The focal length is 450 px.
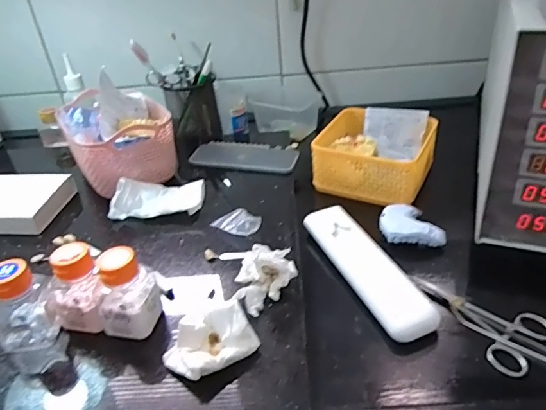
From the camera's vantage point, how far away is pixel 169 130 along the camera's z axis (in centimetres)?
54.3

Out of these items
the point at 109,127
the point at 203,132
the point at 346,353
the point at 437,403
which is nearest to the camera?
the point at 437,403

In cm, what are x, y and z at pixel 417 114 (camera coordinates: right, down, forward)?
(19.0, -11.9, 58.1)

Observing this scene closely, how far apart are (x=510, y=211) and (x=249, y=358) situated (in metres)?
0.268

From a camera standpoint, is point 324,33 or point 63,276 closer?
point 63,276

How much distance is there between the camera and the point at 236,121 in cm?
68.9

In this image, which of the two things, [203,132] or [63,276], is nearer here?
[63,276]

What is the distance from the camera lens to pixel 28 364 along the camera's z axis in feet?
1.259

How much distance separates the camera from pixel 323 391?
0.344m

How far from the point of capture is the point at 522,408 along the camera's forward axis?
12.77 inches

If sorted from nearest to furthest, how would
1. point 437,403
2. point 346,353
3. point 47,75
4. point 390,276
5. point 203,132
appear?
1. point 437,403
2. point 346,353
3. point 390,276
4. point 203,132
5. point 47,75

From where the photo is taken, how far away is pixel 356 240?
0.462 meters

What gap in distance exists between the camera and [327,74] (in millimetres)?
774

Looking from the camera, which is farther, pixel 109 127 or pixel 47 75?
pixel 47 75

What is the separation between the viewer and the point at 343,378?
14.02 inches

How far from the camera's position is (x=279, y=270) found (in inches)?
15.94

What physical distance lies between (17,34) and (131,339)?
618 millimetres

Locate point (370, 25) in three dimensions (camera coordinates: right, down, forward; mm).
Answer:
(167, -306, 748)

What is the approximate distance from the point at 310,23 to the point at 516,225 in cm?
46.7

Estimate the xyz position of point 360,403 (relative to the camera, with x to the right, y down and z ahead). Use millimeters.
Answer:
(66, 147, 339)

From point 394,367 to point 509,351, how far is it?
0.298ft

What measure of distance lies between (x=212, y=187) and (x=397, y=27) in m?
0.419

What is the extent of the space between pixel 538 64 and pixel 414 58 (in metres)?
0.455
